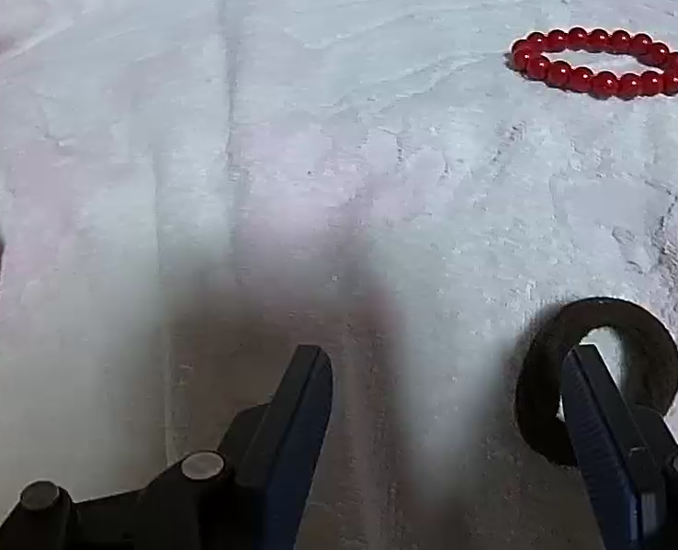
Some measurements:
> How far away does the spot at pixel (141,169) sit from the point where this was shot?
About 246 millimetres
> Which object, the spot at pixel (206,5) or the spot at pixel (177,115), has more distance to the camera?
The spot at pixel (206,5)
> Is the gap between the camera and the spot at pixel (525,377) smaller than 90 millimetres? Answer yes or no.
No
> is the spot at pixel (231,268) further away than 100 millimetres from cam
Answer yes or no.
Yes
> In this image, which is closer: the spot at pixel (14,410) or the spot at pixel (94,159)?
The spot at pixel (14,410)
> What is the Euclidean distance between the spot at pixel (177,115) and the spot at pixel (141,169)?
About 35 millimetres
